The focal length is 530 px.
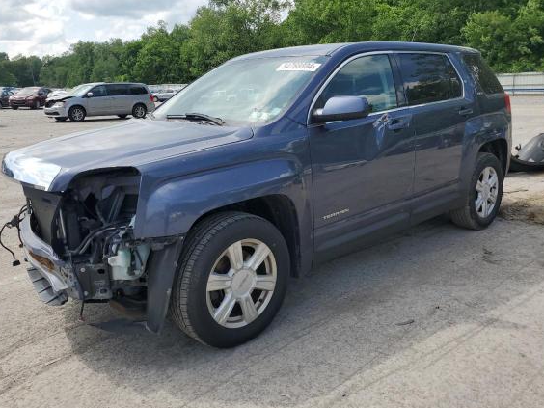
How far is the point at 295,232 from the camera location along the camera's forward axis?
3.55 m

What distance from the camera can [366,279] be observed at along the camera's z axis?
14.1ft

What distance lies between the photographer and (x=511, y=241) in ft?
16.6

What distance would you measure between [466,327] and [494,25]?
145 feet

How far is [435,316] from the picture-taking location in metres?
3.58

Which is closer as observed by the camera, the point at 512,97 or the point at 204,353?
the point at 204,353

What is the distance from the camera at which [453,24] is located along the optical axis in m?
49.6

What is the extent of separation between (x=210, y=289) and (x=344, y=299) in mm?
1244

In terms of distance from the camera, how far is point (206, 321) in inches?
121

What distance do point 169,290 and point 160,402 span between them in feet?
1.88

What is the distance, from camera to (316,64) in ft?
12.6

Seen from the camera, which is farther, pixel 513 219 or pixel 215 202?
pixel 513 219

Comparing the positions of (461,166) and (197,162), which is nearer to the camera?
(197,162)

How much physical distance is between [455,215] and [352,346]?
2587 mm

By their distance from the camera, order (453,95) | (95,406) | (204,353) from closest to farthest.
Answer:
(95,406), (204,353), (453,95)

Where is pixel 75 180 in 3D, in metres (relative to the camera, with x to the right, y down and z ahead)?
(-1.09, -0.13, 2.94)

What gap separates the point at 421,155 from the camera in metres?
4.44

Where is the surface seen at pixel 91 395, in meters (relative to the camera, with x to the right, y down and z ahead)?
(-0.96, 1.02, 2.83)

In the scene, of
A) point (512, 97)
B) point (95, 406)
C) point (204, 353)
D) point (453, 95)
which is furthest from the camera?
point (512, 97)

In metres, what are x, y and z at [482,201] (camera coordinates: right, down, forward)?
(2.12, -0.03, 5.39)

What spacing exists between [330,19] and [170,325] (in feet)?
182

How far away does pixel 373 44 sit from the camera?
428cm

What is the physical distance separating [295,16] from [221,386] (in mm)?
58005
